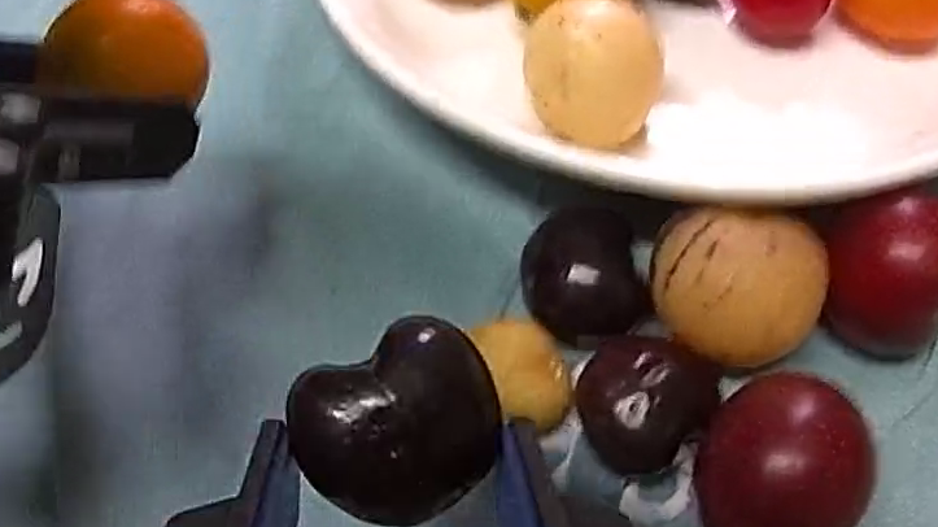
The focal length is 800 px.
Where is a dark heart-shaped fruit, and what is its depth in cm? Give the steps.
Position in the image: (393, 418)
Edges: (307, 479), (491, 377)
Apparent span = sqrt((491 - 307)**2 + (479 - 377)**2) = 210 px
Real span ~ 3.1 cm
Depth = focal length * real span / apparent span = 800 * 3.1 / 210 = 11.8 cm
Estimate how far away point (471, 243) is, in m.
0.212
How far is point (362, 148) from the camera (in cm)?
23.5
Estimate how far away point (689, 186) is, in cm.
16.4
